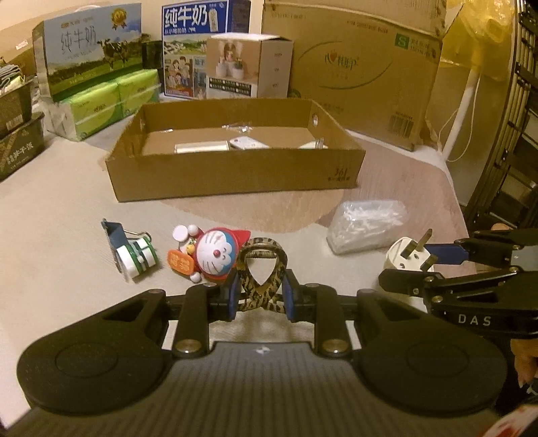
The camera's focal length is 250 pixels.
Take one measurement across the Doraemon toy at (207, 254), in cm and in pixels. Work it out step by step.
True size ~ 4.3 cm
Endpoints: (205, 277), (210, 229)
Apparent size = sqrt((210 - 205)**2 + (277 - 229)**2) = 48 px
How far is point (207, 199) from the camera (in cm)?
31.1
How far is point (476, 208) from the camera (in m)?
0.767
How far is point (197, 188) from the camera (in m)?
0.304
